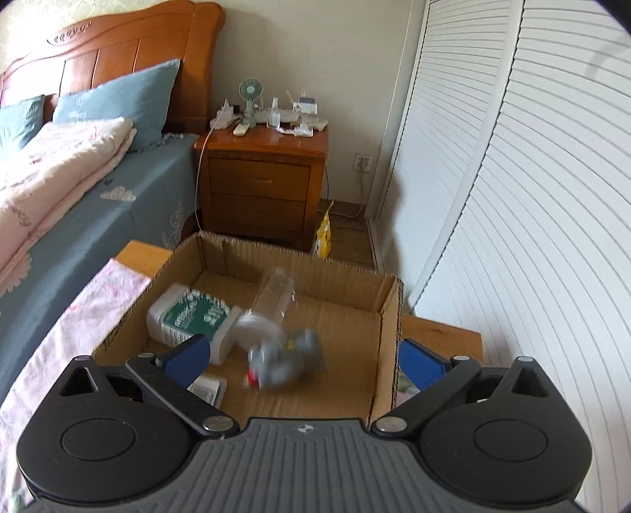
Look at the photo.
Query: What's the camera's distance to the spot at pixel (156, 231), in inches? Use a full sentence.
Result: From the look of it, the spot at pixel (156, 231) is 32.5 inches from the camera.
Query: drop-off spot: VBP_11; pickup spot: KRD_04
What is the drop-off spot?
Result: VBP_11
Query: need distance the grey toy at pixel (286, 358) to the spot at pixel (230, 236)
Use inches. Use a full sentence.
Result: The grey toy at pixel (286, 358) and the spot at pixel (230, 236) sit about 42.2 inches from each other.
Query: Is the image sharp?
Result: Mostly, but the grey object and clear container in the box are blurred.
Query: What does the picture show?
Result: A black two-fingered gripper reaches over an open cardboard box holding a white bottle with a green label, a clear container and a grey toy-like object, in a bedroom with a bed and a wooden nightstand.
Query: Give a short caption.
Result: Gripper over a cardboard box in a bedroom
